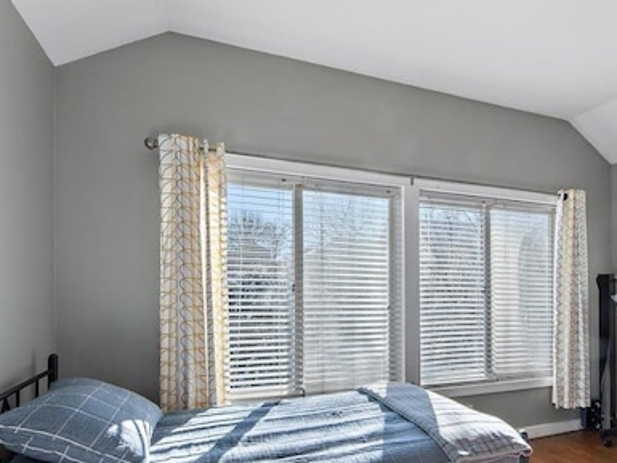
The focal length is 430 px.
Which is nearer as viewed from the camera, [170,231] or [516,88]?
[170,231]

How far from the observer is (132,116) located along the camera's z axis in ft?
9.06

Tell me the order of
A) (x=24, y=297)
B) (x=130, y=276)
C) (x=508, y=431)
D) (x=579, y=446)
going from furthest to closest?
(x=579, y=446), (x=130, y=276), (x=24, y=297), (x=508, y=431)

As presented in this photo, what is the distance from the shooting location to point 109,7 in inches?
96.9

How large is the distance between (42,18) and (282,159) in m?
1.44

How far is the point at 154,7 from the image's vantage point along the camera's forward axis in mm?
2600

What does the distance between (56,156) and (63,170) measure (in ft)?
0.29

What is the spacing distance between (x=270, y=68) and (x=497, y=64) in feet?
5.29

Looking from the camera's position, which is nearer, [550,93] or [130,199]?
[130,199]

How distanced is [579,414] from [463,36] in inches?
135

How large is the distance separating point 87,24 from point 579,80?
3.33 metres

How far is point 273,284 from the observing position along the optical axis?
9.63 feet

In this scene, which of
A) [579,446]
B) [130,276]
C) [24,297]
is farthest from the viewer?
[579,446]

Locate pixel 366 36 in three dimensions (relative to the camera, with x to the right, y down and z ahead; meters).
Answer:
(0.38, -1.23, 2.79)

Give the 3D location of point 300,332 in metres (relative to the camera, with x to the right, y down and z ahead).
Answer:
(-0.04, 0.71, 2.96)

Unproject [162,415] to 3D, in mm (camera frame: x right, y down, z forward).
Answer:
(-747, 964, 2227)

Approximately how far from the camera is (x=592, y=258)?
12.5ft

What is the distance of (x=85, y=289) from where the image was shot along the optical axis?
102 inches

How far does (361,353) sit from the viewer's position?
10.0 feet

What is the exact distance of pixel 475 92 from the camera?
344cm

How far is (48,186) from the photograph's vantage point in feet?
8.37

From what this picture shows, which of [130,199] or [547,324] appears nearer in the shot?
[130,199]

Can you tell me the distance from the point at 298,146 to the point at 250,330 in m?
1.31
